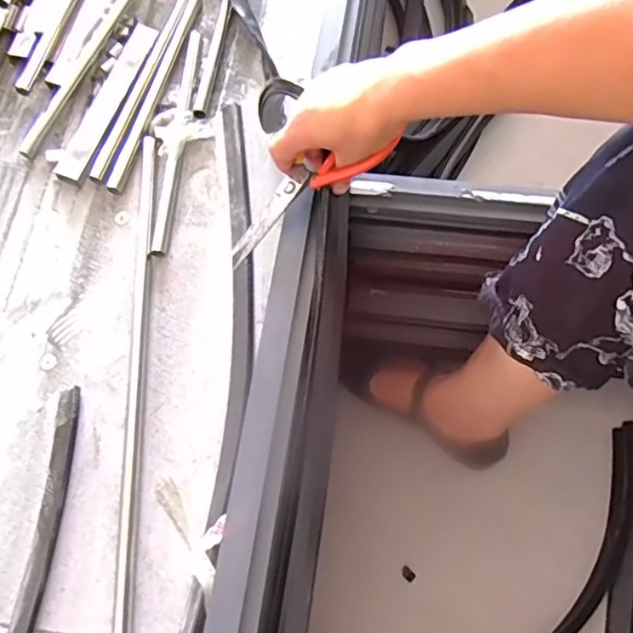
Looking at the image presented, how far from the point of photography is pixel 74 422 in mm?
772

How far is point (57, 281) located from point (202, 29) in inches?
20.81

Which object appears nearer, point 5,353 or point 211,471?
point 211,471

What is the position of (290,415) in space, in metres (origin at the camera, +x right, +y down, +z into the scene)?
(-0.021, 0.082, 0.476)

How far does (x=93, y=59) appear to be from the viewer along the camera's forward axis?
1.012m

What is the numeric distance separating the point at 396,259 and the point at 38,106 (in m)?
0.731

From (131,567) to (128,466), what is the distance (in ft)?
0.402

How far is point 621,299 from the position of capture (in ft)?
1.210

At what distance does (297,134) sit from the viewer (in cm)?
45.8

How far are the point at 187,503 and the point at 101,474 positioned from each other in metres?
0.123

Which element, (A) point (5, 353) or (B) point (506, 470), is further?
(A) point (5, 353)

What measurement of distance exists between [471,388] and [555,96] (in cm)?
35.6

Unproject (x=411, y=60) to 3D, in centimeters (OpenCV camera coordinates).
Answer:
(6.5, -17.7, 39.6)

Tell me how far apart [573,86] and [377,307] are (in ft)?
1.259

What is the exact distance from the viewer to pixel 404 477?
73.3 centimetres

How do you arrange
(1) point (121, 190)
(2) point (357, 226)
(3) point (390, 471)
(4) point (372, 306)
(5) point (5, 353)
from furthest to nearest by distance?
(1) point (121, 190), (5) point (5, 353), (3) point (390, 471), (4) point (372, 306), (2) point (357, 226)

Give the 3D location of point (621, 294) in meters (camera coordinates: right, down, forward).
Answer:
(0.194, -0.014, 0.364)

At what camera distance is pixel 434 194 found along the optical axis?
527mm

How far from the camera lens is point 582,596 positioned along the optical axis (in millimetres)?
669

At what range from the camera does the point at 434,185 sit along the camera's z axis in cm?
52.9

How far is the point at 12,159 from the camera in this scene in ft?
3.114

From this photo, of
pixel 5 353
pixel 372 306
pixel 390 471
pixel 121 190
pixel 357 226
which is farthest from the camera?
pixel 121 190

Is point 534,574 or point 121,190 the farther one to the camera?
point 121,190
